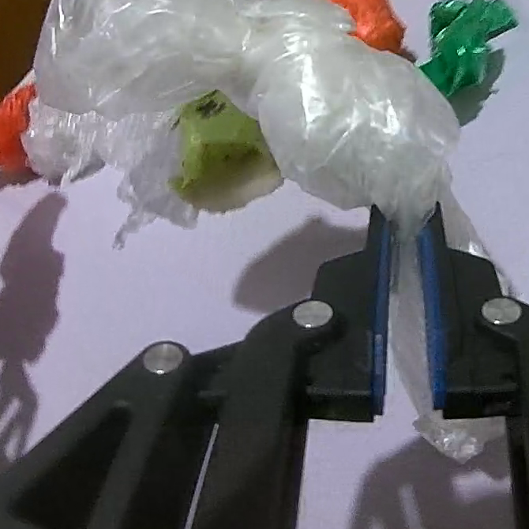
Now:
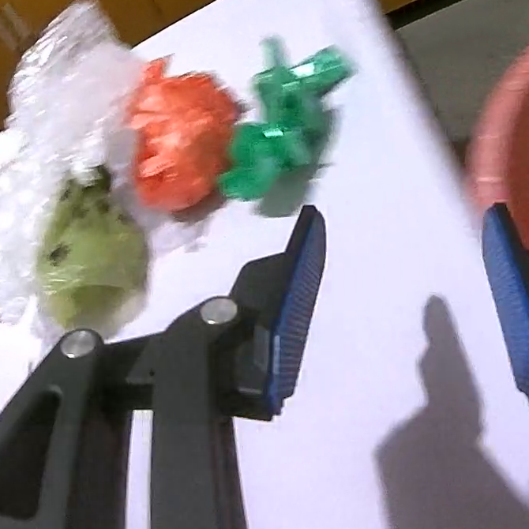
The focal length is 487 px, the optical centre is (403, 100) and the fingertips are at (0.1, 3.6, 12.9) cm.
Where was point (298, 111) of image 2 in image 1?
[480, 40]
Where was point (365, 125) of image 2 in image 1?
[528, 68]
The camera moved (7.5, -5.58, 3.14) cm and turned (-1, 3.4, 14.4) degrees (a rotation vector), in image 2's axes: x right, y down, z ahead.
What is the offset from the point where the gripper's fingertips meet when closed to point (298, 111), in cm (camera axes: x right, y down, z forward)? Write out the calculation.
Same point in image 1: (480, 40)
Lens distortion: small
With the camera's turn undone = (480, 40) rotated by (1, -3.4, -14.4) degrees = (433, 18)
Parallax in x = 433 − 298 = 135 px
Pixels from centre = 433 − 403 = 30 px
Depth = (focal length × move right − pixels from centre × move ahead) / parallax = (487 × 7.5 − 30 × 3.14) / 135 = (3652.5 − 94.2) / 135 = 3558.3 / 135 = 26.4 cm
Right of the camera = (x − centre x) × depth / focal length = (298 − 403) × 26.4 / 487 = -5.7 cm
Down from the camera = (y − centre y) × depth / focal length = (111 − 100) × 26.4 / 487 = 0.6 cm
From the fingertips = (right, down, depth) − fingertips = (-5.7, 0.6, 26.4) − (0.1, 3.6, 12.9) = (-5.8, -3.0, 13.5) cm
Is that point where the fingertips would close? no
